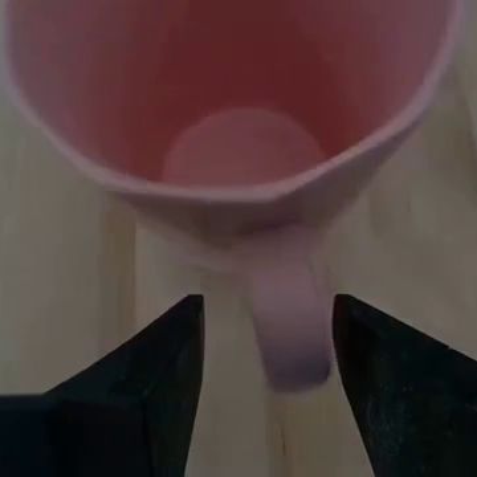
**Is the handle seen at column 289, row 297 at a smaller or larger distance from the camera than the pink mug seen at column 229, row 107? Say closer or farther.**
Closer

**For the handle seen at column 289, row 297 to reach the pink mug seen at column 229, row 107, which vertical direction in the image does it need to move?**
Up

**So in this frame, is the gripper off to the right or the left of the pink mug seen at column 229, row 107?**
Right

